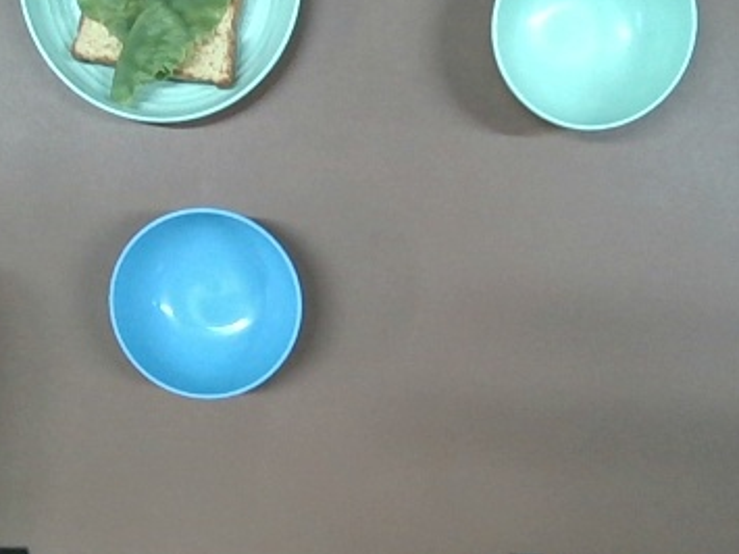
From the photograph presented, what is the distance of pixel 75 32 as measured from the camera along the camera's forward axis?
56.9cm

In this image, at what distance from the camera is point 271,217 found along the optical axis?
23.85 inches

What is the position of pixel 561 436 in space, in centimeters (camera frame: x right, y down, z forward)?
(14.8, 12.4, 63.4)

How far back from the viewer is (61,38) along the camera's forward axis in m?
0.567

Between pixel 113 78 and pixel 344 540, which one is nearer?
pixel 113 78

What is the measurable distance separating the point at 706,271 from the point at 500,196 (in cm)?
16.7

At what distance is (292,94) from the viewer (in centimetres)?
59.4

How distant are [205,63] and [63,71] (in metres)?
0.101

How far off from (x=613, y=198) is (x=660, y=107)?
7.4 cm

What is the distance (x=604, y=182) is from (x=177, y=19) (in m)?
0.329

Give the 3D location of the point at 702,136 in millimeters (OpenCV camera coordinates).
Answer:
(245, -103, 610)

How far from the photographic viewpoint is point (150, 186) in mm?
599

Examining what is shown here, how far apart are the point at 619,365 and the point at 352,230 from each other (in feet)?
0.753

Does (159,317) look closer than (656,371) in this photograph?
Yes

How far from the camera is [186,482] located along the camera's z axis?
628mm

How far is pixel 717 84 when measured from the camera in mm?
606

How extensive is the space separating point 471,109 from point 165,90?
22.4 centimetres

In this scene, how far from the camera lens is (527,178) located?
60.9cm

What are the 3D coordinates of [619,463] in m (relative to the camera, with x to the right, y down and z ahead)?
(0.195, 0.146, 0.639)

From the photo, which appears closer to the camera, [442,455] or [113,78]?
[113,78]

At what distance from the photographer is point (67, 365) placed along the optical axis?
2.012ft
